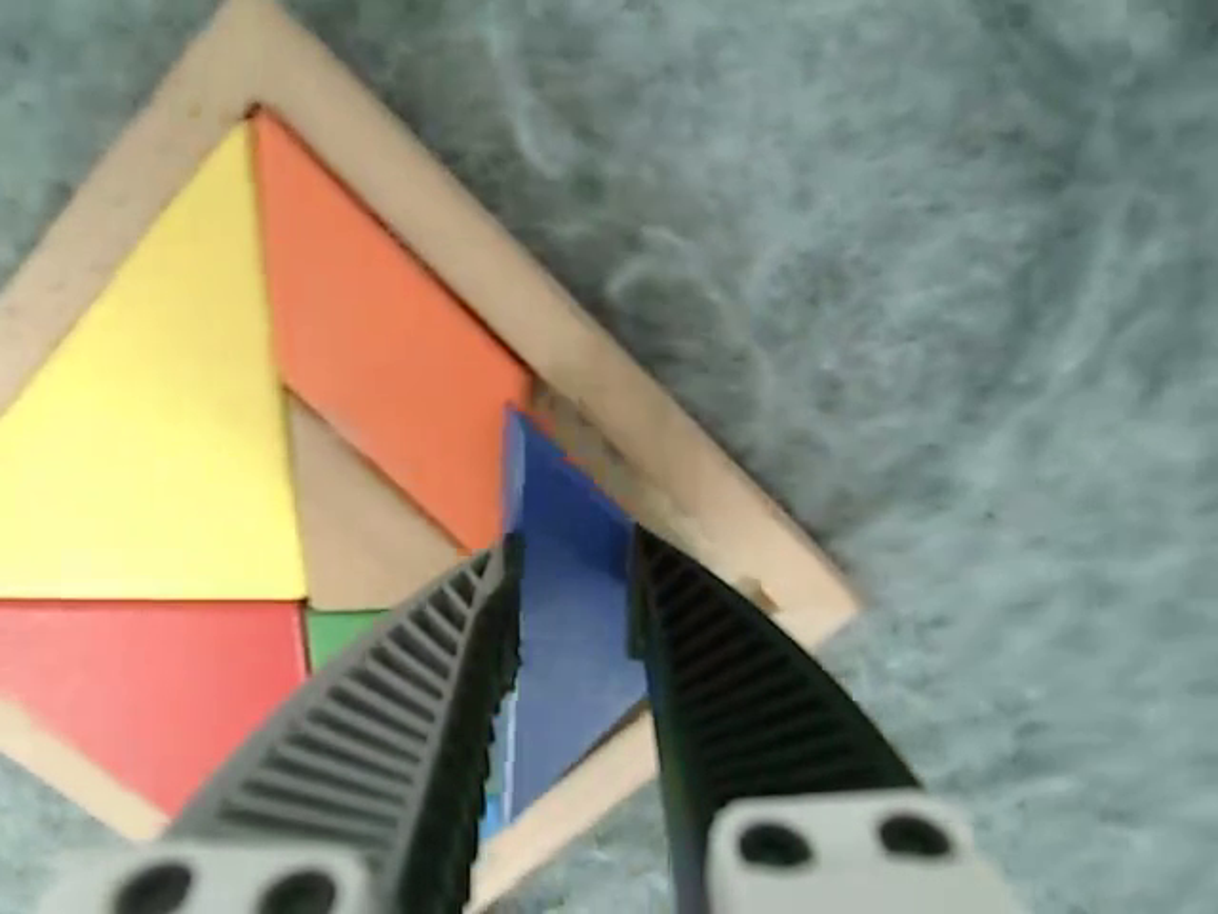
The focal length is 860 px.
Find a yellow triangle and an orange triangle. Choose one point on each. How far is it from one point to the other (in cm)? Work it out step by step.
Yellow triangle: at (155, 421), depth ≈ 12.0 cm
Orange triangle: at (381, 343), depth ≈ 11.6 cm
Gap in the image plane ≈ 3.4 cm
Depth gap = 12.0 − 11.6 = 0.4 cm
Straight-line distance = √(gap in the image plane² + depth gap²) = √(3.4² + 0.4²) = 3.4 cm
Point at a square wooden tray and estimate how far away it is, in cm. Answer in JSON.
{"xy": [670, 488], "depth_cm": 12.6}
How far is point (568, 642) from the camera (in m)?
0.13
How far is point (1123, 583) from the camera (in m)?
0.14
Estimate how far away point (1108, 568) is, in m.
0.14
